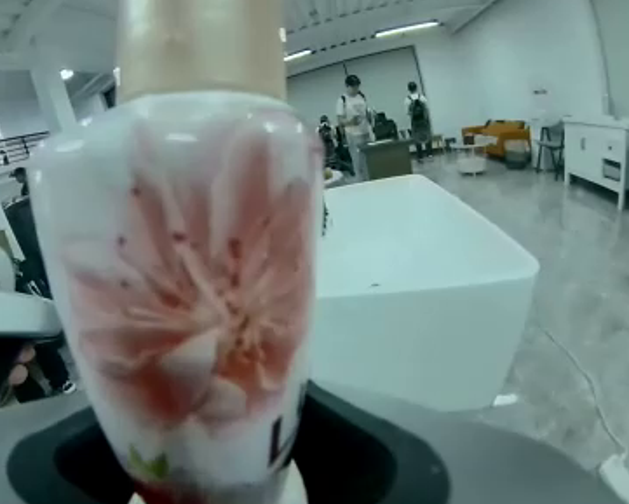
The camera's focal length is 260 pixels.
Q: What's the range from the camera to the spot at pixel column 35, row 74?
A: 133 centimetres or so.
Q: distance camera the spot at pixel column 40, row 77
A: The spot at pixel column 40, row 77 sits about 136 centimetres away.
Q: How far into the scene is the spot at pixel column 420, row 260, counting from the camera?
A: I'd say 91 centimetres.
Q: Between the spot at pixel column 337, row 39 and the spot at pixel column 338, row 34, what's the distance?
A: My estimate is 32 centimetres.
